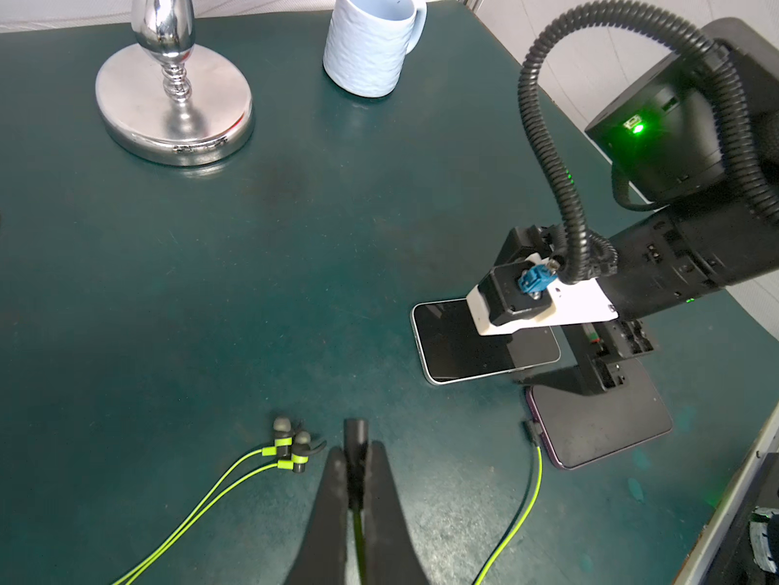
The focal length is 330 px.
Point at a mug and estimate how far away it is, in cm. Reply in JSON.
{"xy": [375, 29], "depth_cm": 35.8}
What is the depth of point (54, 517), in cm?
20.0
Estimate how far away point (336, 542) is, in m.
0.063
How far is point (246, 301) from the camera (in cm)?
28.1
